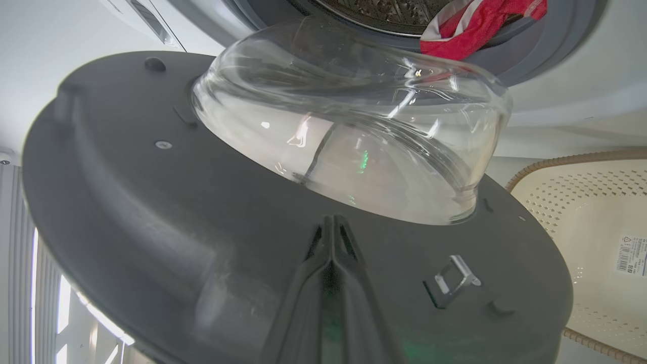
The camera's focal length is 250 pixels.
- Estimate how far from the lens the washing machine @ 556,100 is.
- Depth: 28.7 centimeters.
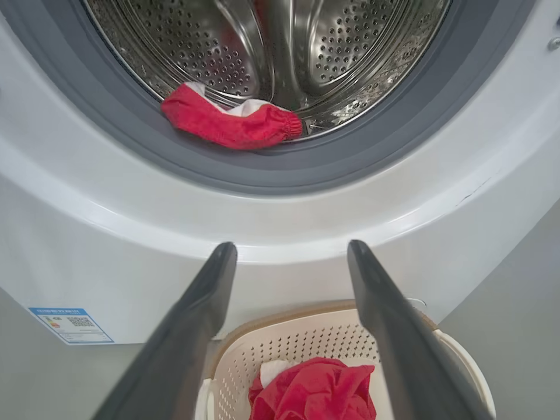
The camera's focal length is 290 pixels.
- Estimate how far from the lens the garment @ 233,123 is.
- Depth: 26.9 centimeters.
